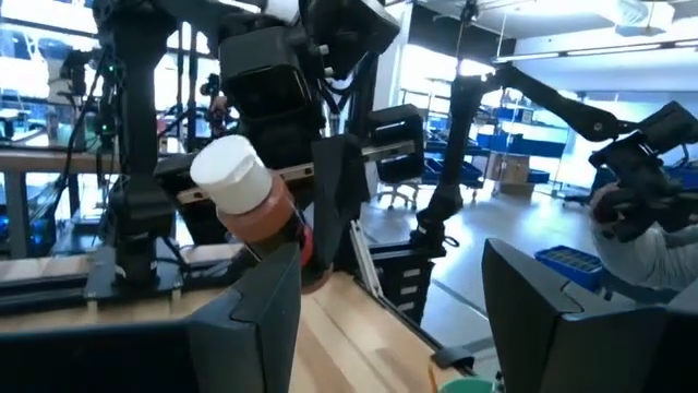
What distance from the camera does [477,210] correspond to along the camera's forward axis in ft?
14.816

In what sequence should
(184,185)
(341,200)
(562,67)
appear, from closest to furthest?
(341,200) → (184,185) → (562,67)

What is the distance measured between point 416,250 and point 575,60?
5.070 m

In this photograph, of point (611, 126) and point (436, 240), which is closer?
point (611, 126)

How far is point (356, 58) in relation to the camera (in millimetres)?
278

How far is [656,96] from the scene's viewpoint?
4.033m

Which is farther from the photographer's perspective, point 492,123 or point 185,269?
point 492,123

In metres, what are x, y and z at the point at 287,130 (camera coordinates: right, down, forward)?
(-0.042, -0.046, 0.234)

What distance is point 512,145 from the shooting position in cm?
490.9

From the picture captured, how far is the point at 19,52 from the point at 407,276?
157.51 inches

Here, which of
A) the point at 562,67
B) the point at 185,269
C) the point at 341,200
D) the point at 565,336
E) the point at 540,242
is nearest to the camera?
the point at 565,336

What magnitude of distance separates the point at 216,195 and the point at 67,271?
24.61 inches

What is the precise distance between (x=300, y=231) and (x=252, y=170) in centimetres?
4.1

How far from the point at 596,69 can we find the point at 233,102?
17.978ft

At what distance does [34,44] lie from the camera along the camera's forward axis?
3.055 meters

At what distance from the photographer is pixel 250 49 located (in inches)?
8.13

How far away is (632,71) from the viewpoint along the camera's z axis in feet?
13.613

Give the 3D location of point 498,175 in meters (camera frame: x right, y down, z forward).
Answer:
(2.117, -0.356, 5.058)

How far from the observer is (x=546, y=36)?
4915 millimetres

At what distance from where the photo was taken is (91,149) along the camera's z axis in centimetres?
155.4

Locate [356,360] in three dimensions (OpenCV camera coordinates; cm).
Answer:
(0.6, 20.7, 45.3)

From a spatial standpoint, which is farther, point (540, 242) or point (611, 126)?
point (540, 242)

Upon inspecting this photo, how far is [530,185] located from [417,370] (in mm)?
5193
